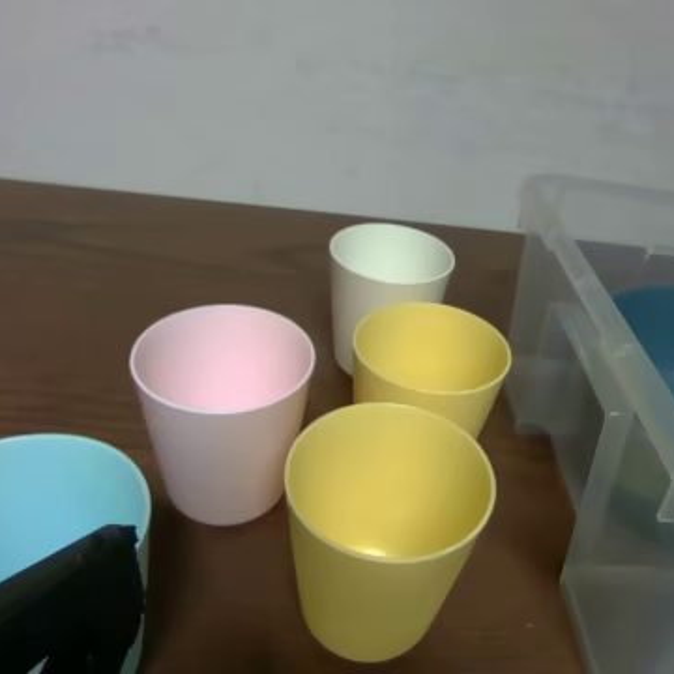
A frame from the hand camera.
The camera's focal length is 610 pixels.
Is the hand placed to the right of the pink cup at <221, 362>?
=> Yes.
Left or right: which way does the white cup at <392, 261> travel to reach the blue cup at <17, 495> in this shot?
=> left
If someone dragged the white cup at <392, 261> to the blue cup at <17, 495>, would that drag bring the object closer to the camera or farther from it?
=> closer
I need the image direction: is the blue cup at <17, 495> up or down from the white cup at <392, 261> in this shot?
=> down
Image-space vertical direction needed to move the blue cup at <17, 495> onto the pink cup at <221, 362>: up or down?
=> up
